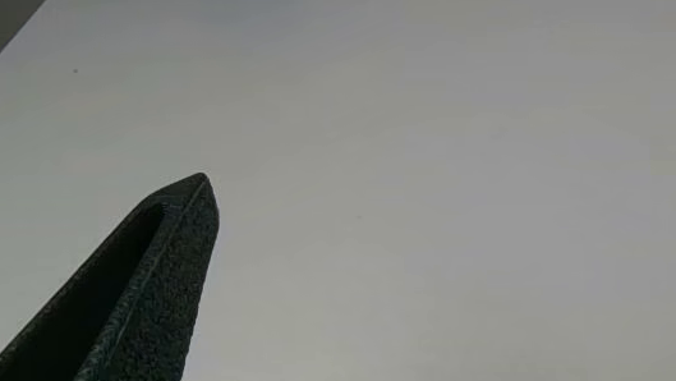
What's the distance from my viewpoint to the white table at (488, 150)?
~35.1 centimeters.
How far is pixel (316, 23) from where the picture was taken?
~47.4 centimeters.
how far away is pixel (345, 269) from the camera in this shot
~31.0 centimeters.
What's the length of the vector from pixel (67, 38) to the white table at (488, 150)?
~28.1 centimeters.
